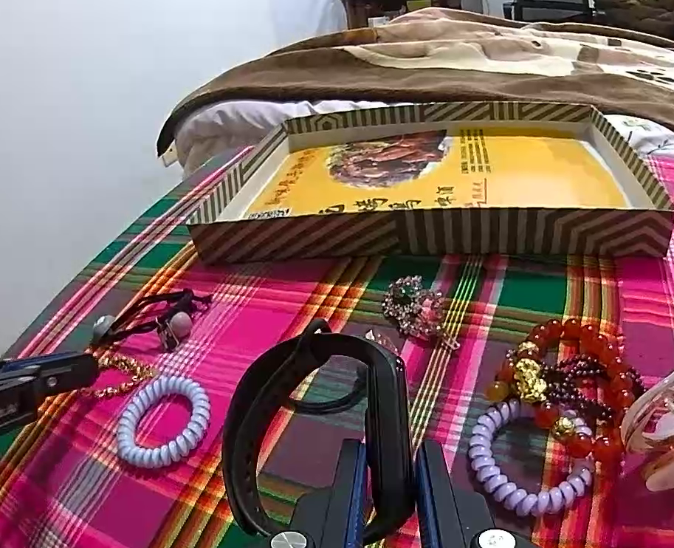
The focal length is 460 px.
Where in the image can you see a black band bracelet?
(316, 409)

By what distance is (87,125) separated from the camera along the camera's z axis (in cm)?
128.0

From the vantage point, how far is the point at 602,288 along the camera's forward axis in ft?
0.745

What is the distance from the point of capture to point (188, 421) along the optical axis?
0.209 metres

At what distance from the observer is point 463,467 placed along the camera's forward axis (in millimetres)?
161

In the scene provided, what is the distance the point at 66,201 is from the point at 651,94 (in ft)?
5.231

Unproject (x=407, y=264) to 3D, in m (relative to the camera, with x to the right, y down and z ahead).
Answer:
(0.044, -0.006, 0.280)

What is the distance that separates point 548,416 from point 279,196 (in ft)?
0.988

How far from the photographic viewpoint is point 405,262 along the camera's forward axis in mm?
281

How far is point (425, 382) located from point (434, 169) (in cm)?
22.7

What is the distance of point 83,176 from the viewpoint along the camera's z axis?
4.286ft

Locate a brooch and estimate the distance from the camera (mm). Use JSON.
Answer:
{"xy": [413, 307], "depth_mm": 236}

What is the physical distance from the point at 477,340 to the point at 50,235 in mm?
1417

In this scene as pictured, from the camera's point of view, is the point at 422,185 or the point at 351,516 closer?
the point at 351,516

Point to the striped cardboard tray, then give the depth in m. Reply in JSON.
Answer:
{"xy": [441, 233], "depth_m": 0.269}

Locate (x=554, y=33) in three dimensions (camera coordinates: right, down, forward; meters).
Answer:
(0.742, -0.903, 1.341)

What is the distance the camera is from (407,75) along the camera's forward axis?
85.7 centimetres

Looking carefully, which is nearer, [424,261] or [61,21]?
[424,261]

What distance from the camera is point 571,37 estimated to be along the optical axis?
4.359ft

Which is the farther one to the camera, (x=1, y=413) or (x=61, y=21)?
(x=61, y=21)
